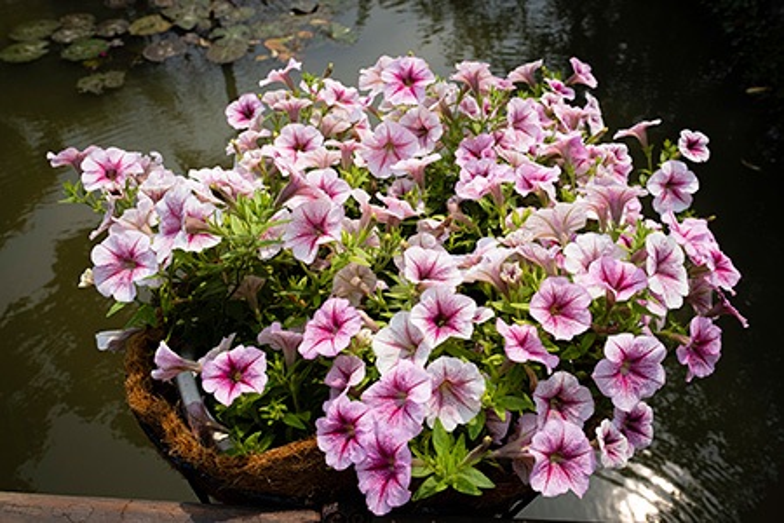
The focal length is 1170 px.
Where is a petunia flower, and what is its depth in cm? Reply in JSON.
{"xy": [384, 471], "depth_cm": 89.4}
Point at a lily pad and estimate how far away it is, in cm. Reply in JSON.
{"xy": [33, 30], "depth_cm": 281.0}
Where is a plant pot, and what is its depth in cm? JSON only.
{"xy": [276, 464], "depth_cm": 94.1}
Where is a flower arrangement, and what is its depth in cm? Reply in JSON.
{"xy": [420, 276], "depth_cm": 95.8}
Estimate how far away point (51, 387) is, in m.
1.76
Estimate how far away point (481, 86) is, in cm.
118.3
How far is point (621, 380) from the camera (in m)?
0.92
